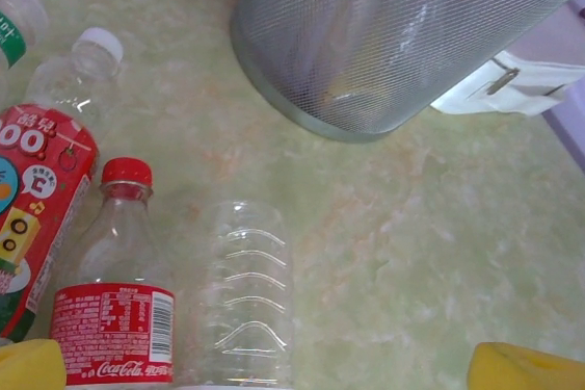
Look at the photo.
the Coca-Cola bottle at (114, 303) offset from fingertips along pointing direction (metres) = 0.077
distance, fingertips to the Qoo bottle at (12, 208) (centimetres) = 15.8
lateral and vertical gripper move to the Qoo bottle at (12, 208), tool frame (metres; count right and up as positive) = -0.121, -0.022
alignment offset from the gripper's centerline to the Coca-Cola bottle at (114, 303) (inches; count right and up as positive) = -2.8, -2.4
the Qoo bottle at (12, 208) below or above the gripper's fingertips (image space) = above
